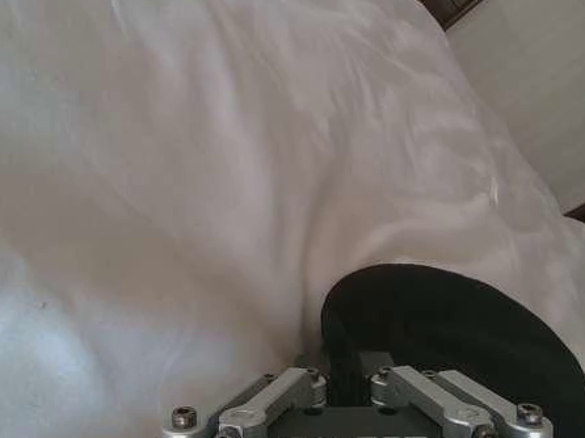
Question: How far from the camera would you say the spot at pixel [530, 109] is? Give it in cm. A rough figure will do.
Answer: Roughly 317 centimetres

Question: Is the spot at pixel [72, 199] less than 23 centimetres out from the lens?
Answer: Yes

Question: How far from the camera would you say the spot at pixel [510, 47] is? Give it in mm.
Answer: Roughly 3046 millimetres

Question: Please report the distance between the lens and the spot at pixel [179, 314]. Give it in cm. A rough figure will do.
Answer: Roughly 15 centimetres

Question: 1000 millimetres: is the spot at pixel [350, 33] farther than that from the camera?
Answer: No

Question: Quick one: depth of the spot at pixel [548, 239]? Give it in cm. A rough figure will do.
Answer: Roughly 81 centimetres

